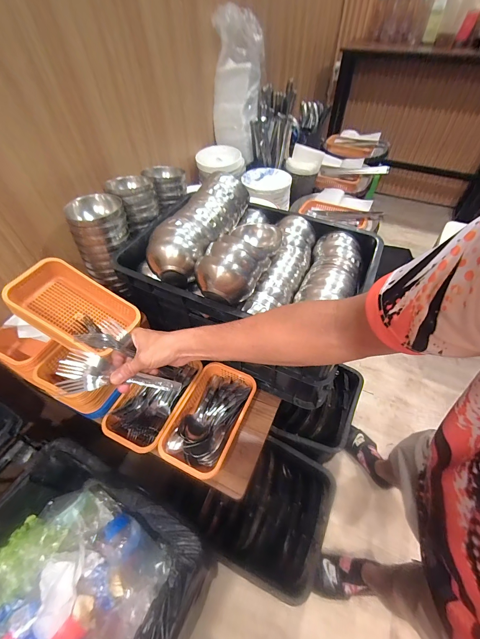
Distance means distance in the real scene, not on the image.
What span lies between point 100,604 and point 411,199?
9.197ft

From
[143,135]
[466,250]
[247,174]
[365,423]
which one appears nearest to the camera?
[466,250]

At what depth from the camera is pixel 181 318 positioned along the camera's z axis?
0.62m

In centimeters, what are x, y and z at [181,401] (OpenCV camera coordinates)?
(-12.6, 17.8, 62.1)

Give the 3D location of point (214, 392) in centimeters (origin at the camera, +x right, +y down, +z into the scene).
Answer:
(-5.7, 16.4, 64.8)

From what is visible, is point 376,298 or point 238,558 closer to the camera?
point 376,298

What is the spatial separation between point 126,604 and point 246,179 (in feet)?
4.00

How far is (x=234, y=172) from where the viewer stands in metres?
1.05

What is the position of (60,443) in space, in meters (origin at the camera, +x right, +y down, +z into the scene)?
(-0.416, 0.288, 0.662)

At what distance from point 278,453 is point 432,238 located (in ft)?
6.43

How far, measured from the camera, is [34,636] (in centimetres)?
50.9

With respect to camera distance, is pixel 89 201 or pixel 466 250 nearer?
pixel 466 250

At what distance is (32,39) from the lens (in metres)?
0.52

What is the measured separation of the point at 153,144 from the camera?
0.86 m

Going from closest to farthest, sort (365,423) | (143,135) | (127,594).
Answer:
(127,594)
(143,135)
(365,423)

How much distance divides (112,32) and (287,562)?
143.7 centimetres

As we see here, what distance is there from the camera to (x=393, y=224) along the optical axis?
2126 millimetres

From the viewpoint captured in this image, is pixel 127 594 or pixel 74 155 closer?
pixel 127 594

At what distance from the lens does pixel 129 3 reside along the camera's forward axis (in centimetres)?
66.6

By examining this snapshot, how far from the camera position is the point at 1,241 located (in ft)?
1.87

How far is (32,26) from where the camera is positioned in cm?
50.9

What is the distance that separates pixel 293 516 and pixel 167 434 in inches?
22.34

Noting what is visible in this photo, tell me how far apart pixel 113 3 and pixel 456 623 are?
131.2 cm
